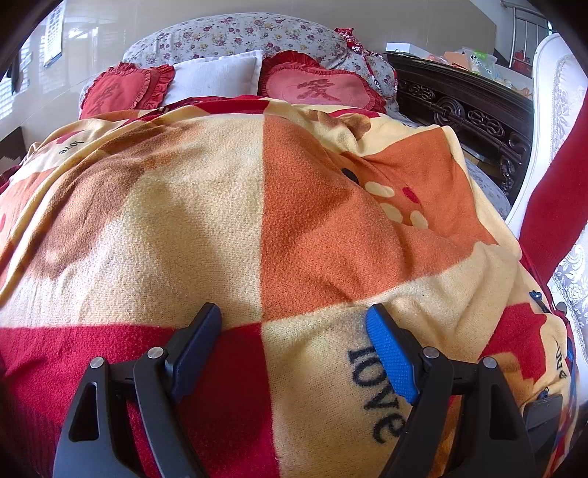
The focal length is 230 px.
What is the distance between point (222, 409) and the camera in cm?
7.7

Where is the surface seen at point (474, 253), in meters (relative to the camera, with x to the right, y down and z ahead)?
(0.135, 0.005, 0.130)

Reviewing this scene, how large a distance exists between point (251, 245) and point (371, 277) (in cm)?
7.0

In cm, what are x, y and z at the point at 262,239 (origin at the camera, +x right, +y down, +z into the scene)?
(-1.9, -0.4, 13.3)

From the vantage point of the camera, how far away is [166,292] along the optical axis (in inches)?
3.77

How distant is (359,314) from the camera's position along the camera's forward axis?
10.6 centimetres

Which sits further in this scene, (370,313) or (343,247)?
(343,247)

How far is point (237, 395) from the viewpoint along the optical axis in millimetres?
85

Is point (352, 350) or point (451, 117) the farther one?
point (451, 117)

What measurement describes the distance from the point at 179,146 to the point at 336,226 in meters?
0.14

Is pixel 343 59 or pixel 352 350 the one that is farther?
pixel 343 59

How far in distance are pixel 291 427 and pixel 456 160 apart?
13.48 inches

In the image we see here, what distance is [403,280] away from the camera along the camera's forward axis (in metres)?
0.11

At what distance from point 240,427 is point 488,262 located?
186 millimetres

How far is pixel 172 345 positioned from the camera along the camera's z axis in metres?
0.07

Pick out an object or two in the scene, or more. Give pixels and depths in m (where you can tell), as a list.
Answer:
- dark carved headboard (467, 110)
- white chair (551, 110)
- white pillow (217, 77): 0.489 m
- floral quilt (239, 33)

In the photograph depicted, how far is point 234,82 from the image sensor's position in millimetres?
516

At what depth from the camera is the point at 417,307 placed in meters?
0.10
